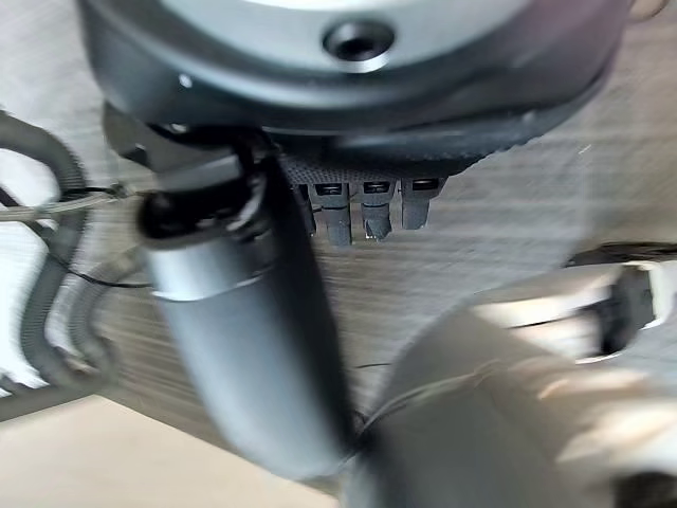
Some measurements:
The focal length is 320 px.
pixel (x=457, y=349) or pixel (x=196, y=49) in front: pixel (x=196, y=49)
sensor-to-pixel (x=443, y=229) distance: 571mm
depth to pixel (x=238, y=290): 69mm
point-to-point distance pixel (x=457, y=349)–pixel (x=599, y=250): 474mm
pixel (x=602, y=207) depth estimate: 475mm
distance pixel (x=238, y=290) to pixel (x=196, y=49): 43mm
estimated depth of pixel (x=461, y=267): 558mm
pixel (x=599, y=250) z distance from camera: 482mm
